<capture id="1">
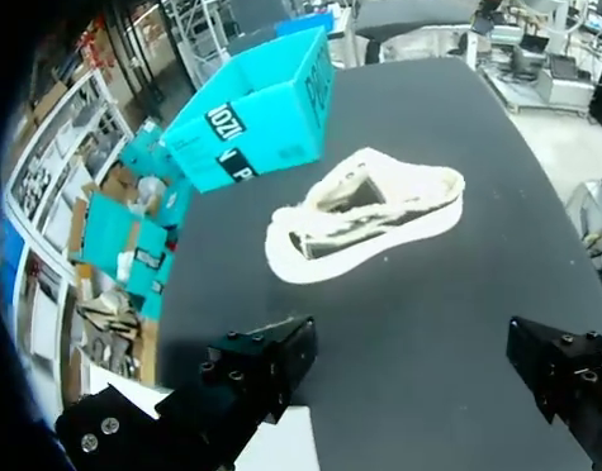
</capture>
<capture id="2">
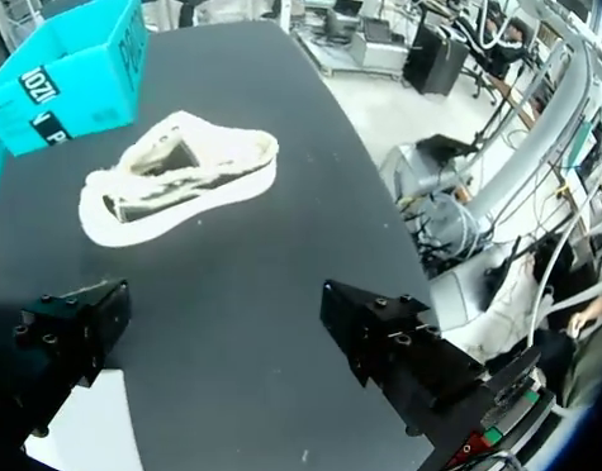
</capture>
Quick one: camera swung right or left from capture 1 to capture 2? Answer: right
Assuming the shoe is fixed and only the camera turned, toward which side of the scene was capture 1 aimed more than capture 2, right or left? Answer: left
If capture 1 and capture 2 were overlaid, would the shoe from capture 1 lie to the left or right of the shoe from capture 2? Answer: right
